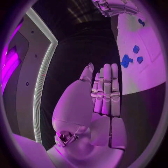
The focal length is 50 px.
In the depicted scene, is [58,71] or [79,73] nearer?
[79,73]

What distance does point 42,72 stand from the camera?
4.229 ft

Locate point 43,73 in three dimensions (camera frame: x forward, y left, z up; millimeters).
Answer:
(1301, 1456, 312)

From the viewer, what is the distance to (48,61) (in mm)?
1380

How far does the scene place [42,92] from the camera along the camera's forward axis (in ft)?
4.191

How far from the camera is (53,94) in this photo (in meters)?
0.984

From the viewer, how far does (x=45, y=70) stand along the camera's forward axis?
1.342 meters

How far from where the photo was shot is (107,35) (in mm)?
692

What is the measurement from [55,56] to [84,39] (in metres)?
1.043

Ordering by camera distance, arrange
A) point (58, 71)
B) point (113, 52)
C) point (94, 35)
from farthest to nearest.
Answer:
point (58, 71), point (94, 35), point (113, 52)

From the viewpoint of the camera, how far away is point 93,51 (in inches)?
29.22

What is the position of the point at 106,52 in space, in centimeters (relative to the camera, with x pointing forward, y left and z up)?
(63.7, -35.7, 38.9)

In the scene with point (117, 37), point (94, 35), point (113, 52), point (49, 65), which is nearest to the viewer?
point (117, 37)

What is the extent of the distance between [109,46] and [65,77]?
93.0cm

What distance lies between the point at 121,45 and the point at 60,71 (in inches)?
44.21

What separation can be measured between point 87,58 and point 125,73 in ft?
2.135

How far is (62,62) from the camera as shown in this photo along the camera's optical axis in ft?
3.419

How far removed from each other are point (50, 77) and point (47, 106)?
26.15 inches

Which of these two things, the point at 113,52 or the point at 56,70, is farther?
the point at 56,70

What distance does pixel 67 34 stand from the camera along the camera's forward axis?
120.4cm

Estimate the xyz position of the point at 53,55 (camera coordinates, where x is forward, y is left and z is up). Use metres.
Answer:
(1.415, 1.134, 0.840)

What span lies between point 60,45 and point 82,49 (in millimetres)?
1073
